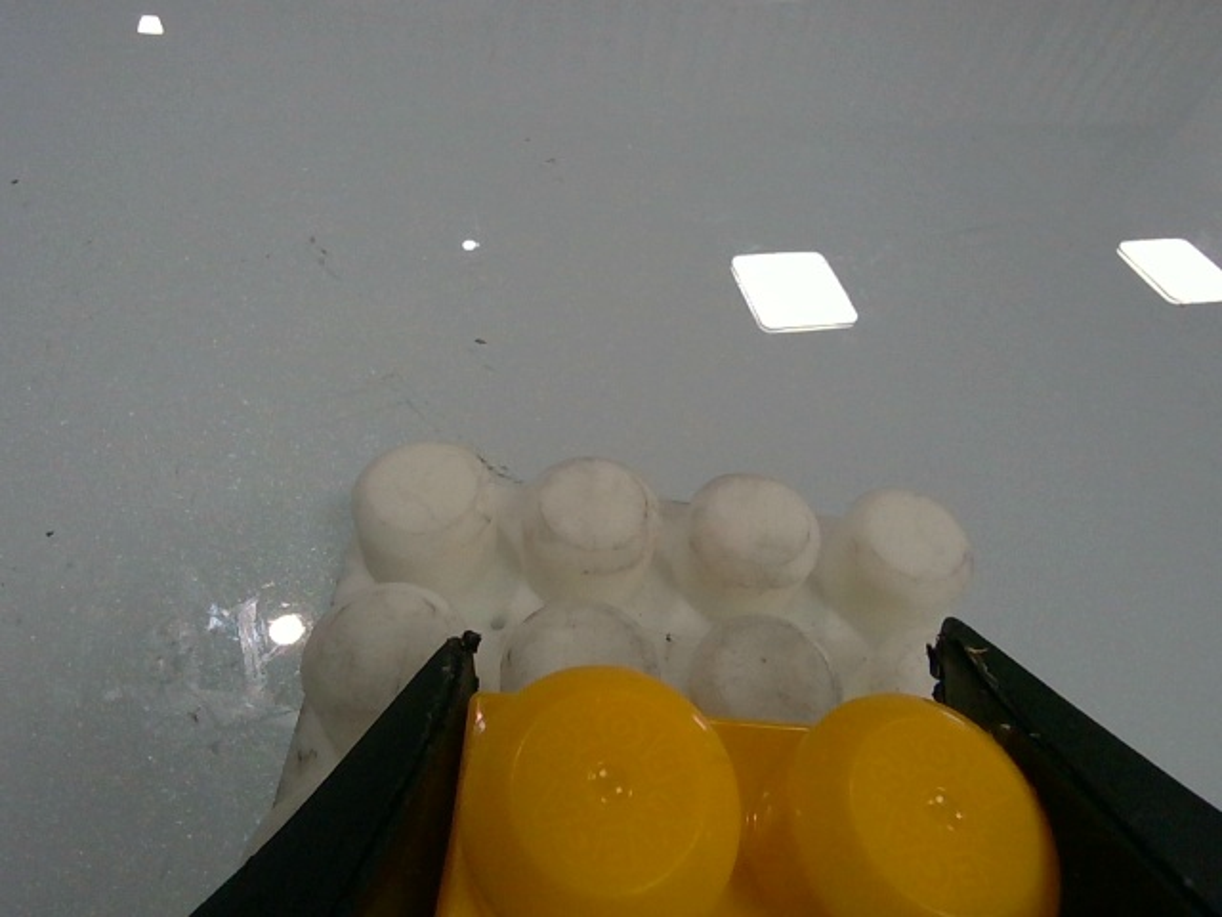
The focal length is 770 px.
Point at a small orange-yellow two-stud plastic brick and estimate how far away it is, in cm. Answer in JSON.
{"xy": [608, 803], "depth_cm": 6.7}
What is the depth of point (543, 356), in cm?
20.5
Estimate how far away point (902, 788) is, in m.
0.07
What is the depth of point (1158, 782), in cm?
7.2
